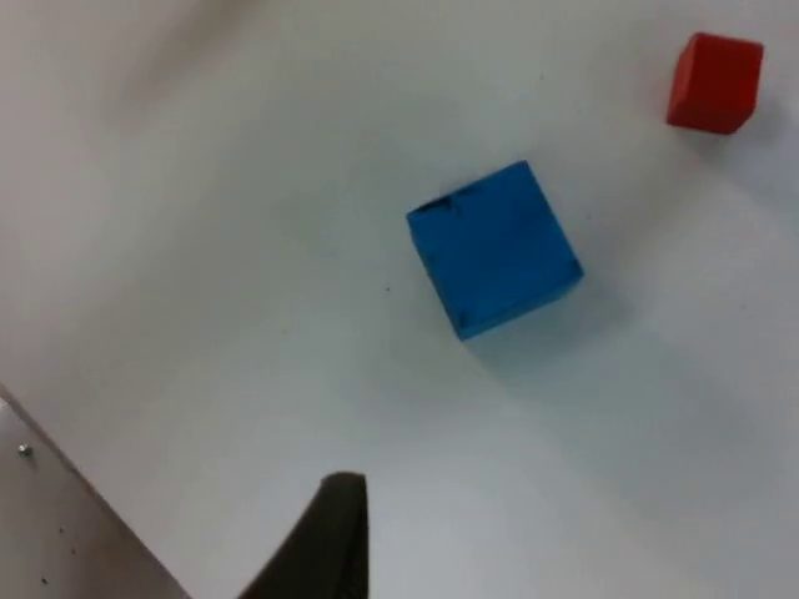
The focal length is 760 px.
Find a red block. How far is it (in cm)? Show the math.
Location: (714, 81)
Edges: (707, 131), (723, 36)
Size in pixels = √((723 − 707)² + (131 − 36)²) = 96 px
Physical size ≈ 3.8 cm
Distance = focal length × physical size / size in pixels = 760 × 3.8 / 96 = 30.1 cm
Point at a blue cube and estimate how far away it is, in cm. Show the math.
Location: (493, 248)
Edges: (431, 279), (555, 221)
Size in pixels = √((555 − 431)² + (279 − 221)²) = 137 px
Physical size ≈ 5.0 cm
Distance = focal length × physical size / size in pixels = 760 × 5.0 / 137 = 27.7 cm
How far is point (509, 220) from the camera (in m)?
0.277
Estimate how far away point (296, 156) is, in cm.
33.8
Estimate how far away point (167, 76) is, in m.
0.348
